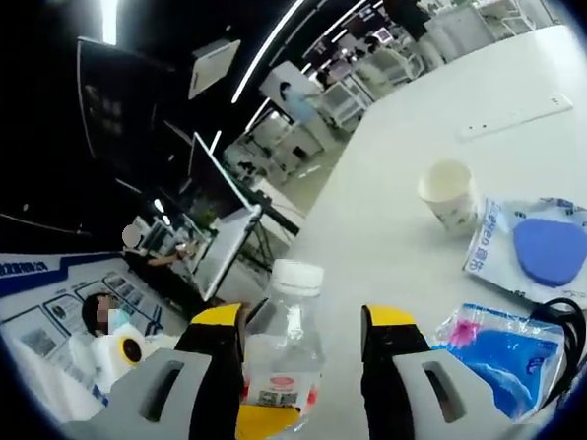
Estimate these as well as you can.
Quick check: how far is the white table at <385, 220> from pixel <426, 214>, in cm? 8.5cm.
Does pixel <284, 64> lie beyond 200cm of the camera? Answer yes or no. Yes.
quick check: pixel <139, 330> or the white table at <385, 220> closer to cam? The white table at <385, 220>.
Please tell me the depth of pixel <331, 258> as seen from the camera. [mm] 411mm.
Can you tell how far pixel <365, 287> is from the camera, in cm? 29.2cm.
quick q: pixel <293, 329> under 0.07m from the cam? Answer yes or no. No.
